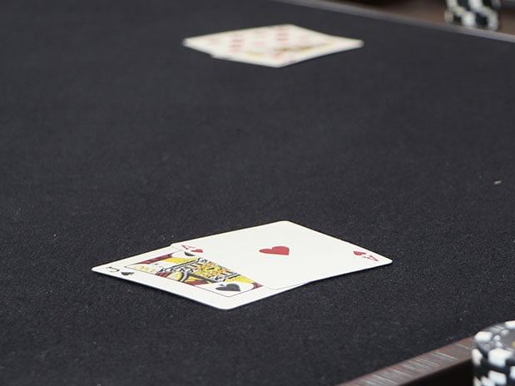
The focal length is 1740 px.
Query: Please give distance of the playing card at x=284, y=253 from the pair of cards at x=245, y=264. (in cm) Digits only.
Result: 2.3
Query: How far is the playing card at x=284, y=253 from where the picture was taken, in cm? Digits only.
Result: 71.1
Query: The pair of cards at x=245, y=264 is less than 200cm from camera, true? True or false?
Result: True.
